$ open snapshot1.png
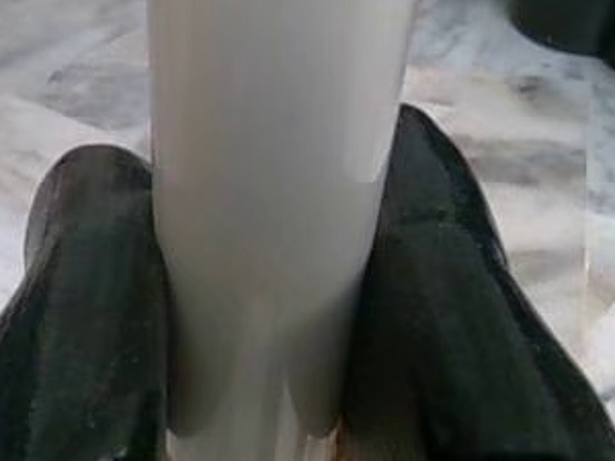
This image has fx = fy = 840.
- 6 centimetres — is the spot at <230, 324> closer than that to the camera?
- No
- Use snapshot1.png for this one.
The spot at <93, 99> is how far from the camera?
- 124.6 centimetres
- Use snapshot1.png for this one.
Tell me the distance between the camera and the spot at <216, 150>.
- 6.4 centimetres
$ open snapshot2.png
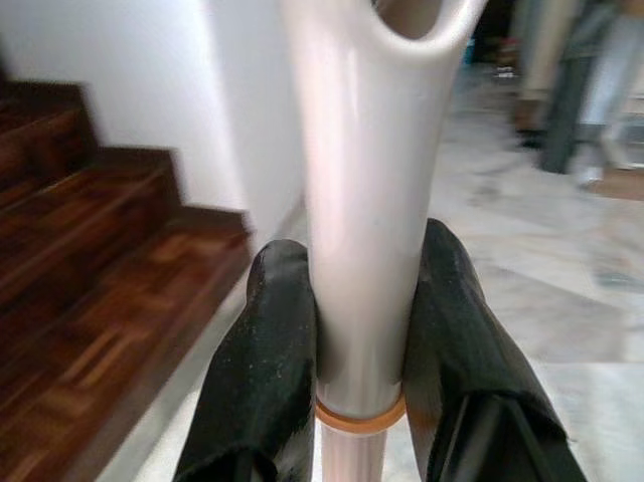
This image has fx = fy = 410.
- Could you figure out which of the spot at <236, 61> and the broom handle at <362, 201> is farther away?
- The spot at <236, 61>
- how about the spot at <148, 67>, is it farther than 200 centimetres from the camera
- No
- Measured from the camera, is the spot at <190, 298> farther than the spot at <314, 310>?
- Yes
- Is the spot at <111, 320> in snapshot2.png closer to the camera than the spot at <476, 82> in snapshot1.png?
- Yes
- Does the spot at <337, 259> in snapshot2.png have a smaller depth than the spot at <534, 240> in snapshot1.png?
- Yes
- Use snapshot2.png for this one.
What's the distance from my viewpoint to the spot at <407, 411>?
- 8.4 centimetres
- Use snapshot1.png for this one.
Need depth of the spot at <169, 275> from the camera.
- 7.7 centimetres
